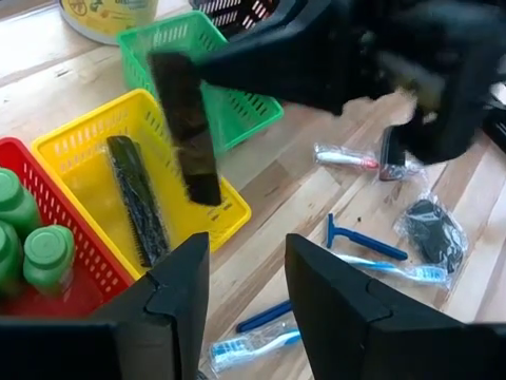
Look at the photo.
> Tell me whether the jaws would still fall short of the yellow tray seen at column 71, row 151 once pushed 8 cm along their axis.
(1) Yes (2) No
1
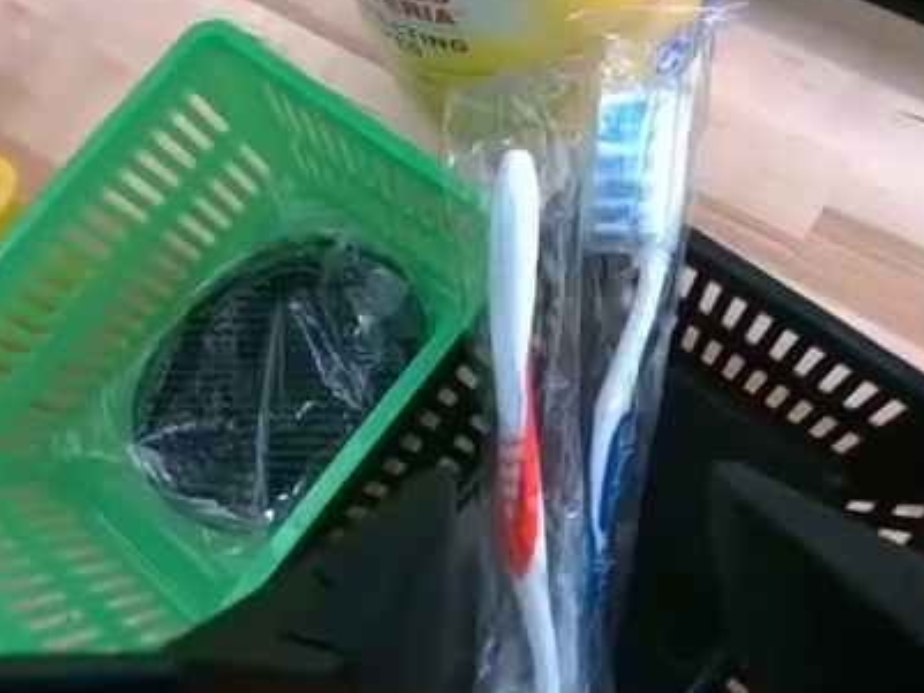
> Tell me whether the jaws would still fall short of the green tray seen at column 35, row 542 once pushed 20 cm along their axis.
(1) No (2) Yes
1
